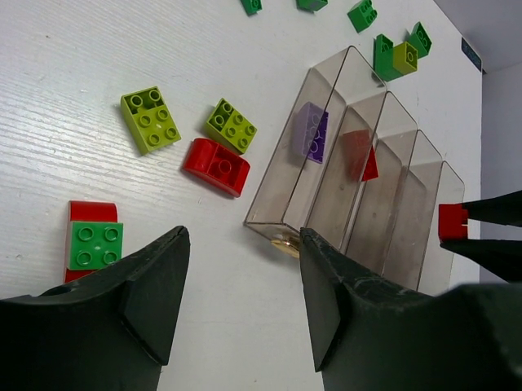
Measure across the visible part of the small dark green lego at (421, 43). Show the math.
Real size: about 4.8 cm
Endpoints: (412, 29), (427, 53)
Apparent size = sqrt((427 - 412)^2 + (53 - 29)^2) = 28 px
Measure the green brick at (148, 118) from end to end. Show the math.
Real size: about 4.7 cm
Endpoints: (136, 92), (161, 147)
Apparent size = sqrt((161 - 136)^2 + (147 - 92)^2) = 60 px
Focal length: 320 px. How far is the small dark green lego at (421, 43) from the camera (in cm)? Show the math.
Distance = focal length * real size / apparent size = 320 * 4.8 / 28 = 54.9 cm
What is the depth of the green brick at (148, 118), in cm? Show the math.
Distance = focal length * real size / apparent size = 320 * 4.7 / 60 = 25.1 cm
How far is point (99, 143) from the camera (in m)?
0.25
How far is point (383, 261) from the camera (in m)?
0.46
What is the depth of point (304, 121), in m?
0.35
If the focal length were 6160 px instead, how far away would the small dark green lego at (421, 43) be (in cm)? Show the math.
Distance = focal length * real size / apparent size = 6160 * 4.8 / 28 = 1056.0 cm
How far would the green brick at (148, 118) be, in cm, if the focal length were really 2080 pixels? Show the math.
Distance = focal length * real size / apparent size = 2080 * 4.7 / 60 = 162.9 cm
